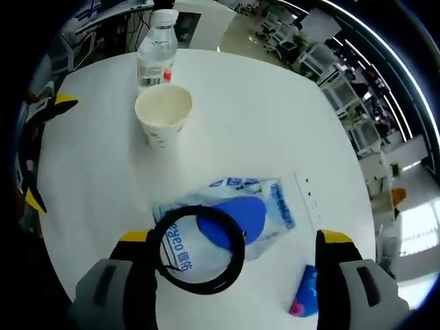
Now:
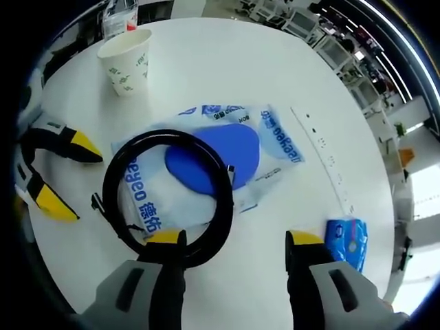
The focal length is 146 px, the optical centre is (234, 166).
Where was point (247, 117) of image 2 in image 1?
[260, 190]
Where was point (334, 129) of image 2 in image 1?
[327, 189]
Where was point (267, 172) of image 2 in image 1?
[268, 235]
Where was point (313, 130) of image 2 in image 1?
[309, 194]
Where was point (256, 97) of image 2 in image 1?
[269, 166]
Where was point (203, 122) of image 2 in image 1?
[227, 194]
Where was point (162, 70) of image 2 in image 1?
[192, 127]
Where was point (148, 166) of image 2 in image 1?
[184, 226]
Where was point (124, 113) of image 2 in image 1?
[158, 169]
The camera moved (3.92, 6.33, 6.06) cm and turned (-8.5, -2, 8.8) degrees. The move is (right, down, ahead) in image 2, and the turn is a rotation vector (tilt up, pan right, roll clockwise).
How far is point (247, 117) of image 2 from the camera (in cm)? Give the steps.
Same point in image 1: (260, 190)
Lens distortion: small
With the camera's turn undone = (260, 190) rotated by (8.5, 2, -8.8) degrees = (267, 164)
Disparity in y = 164 - 117 = 47 px
Pixels from centre = 164 - 166 = -2 px
Depth = (focal length * move down - pixels from centre * move ahead) / disparity = (146 * 6.33 - (-2) * 6.06) / 47 = (924.18 - (-12.12)) / 47 = 936.3 / 47 = 19.9 cm
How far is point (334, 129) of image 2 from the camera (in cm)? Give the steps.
Same point in image 1: (327, 189)
Lens distortion: too large to triangulate
Estimated depth: about 30.0 cm
